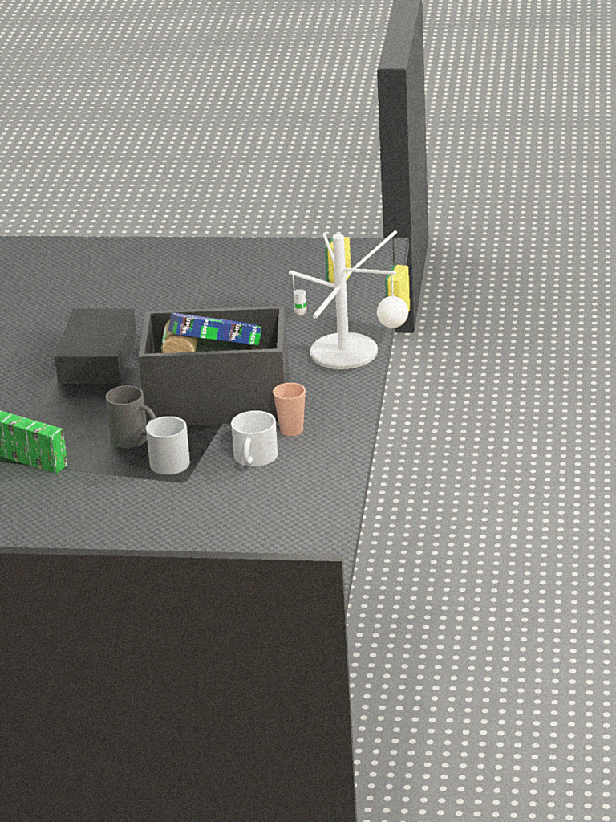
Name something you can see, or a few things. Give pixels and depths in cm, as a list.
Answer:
- battery (300, 302): 491.3 cm
- mug (168, 445): 456.3 cm

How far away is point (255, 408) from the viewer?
4740 millimetres

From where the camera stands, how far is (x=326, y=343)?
5010mm

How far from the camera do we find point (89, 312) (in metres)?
5.07

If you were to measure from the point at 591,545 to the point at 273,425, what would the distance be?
1269 mm

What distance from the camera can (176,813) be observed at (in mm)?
4365

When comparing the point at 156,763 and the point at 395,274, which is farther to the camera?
the point at 395,274

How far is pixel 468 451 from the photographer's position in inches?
234.70

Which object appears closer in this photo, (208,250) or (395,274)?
(395,274)

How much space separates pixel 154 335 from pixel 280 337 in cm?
31.2

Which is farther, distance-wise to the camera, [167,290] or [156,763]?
[167,290]

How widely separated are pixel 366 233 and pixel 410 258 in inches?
28.18

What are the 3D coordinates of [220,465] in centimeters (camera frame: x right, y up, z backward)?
(-17.8, -11.3, -461.7)

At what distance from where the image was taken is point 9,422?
4.64 meters

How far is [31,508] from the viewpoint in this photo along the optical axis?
14.818 ft

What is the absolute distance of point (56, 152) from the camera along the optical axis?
305.90 inches

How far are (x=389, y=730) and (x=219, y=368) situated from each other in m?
0.92

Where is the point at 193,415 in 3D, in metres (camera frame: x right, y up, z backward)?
(-0.241, -0.009, -4.751)
